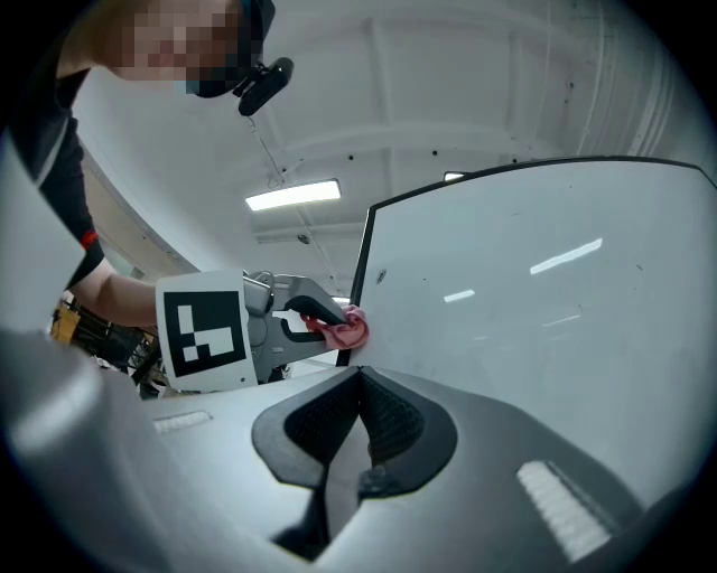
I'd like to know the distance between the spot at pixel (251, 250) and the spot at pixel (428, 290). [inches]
That's roughly 151.9in.
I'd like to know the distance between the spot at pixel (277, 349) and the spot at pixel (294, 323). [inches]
That's roughly 188.6in.
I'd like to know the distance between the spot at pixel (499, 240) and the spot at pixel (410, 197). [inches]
That's roughly 8.4in.
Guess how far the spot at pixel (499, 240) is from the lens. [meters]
The spot at pixel (499, 240) sits about 0.194m away.
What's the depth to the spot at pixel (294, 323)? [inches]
It's roughly 176.6in from the lens.
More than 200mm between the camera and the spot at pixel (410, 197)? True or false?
true
